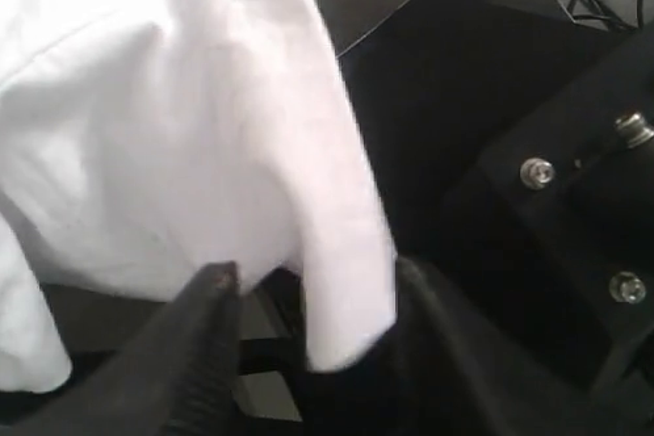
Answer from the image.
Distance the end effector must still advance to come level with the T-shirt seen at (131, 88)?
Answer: around 3.6 inches
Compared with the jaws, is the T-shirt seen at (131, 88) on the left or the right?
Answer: left
